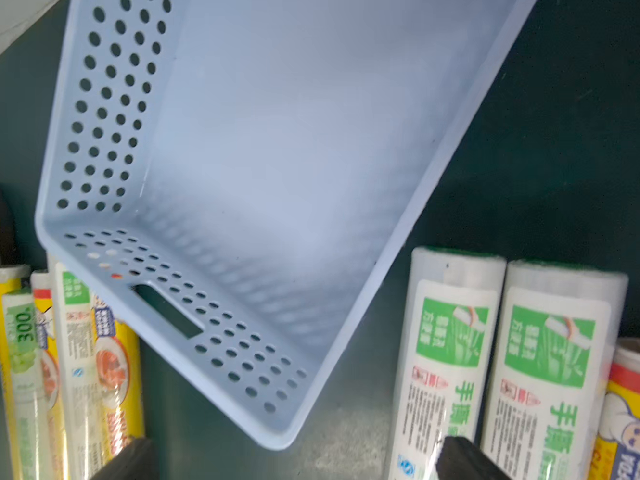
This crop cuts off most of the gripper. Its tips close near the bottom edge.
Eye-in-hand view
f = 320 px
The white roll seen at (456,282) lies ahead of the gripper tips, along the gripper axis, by 0.084 metres.
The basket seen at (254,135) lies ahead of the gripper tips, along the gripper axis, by 0.215 metres.
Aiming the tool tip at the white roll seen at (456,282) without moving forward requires 0.080 metres to the right and 0.014 metres up.
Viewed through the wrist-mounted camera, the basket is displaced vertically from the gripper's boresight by 0.068 metres up.
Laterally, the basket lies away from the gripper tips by 0.032 metres to the left.
